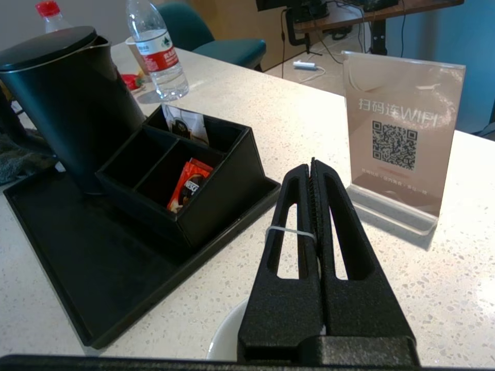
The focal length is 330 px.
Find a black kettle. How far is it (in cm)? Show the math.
Pixel: (56, 70)
Edge pixels: (28, 40), (100, 193)
Size in pixels = √((100 − 28)² + (193 − 40)²) = 169 px
Actual size ≈ 21.0 cm
Depth = focal length × actual size / size in pixels = 330 × 21.0 / 169 = 41.0 cm
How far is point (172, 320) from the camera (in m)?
0.301
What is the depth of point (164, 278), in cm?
34.0
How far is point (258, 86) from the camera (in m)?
0.643
